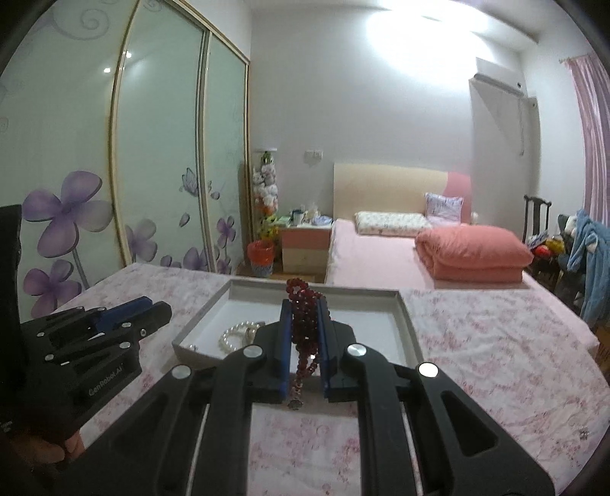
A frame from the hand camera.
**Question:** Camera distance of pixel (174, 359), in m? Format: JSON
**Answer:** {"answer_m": 0.27}

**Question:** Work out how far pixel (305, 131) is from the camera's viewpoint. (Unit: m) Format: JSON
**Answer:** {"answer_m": 2.11}

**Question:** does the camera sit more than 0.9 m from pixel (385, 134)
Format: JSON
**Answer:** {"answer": true}

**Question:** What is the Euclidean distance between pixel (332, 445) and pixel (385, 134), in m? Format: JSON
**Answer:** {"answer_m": 2.37}

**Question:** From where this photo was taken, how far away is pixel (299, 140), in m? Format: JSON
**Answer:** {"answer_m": 2.14}

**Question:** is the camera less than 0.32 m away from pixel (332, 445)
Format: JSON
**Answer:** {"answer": true}

